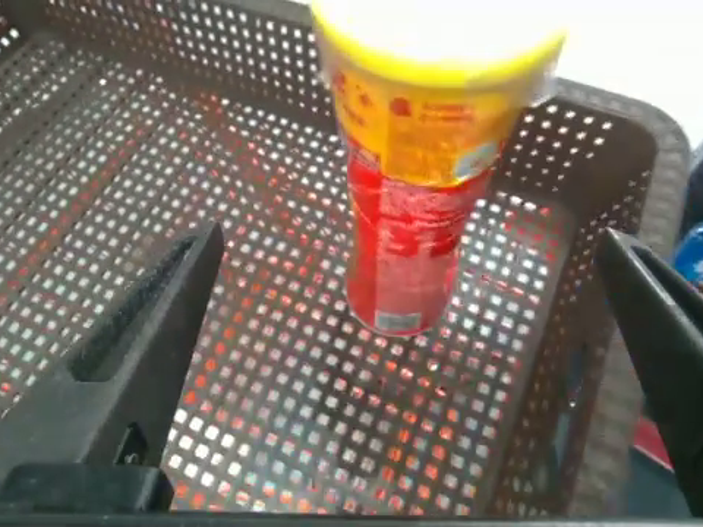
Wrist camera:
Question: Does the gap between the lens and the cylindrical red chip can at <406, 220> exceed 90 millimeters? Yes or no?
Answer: Yes.

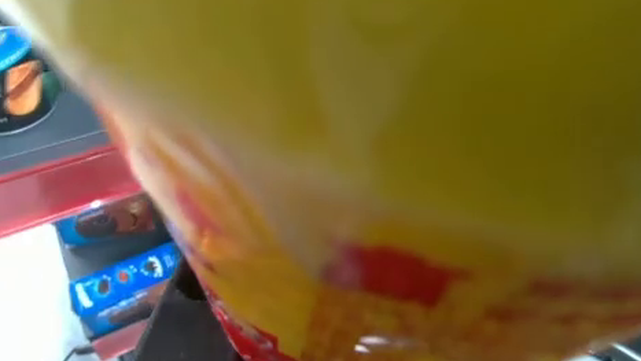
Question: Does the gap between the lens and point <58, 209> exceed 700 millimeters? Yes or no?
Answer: No.

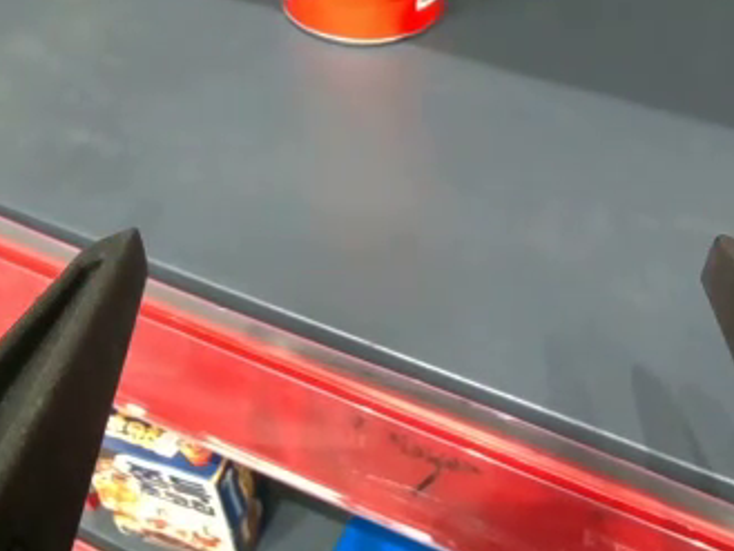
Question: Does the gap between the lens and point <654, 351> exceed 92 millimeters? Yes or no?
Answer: Yes.

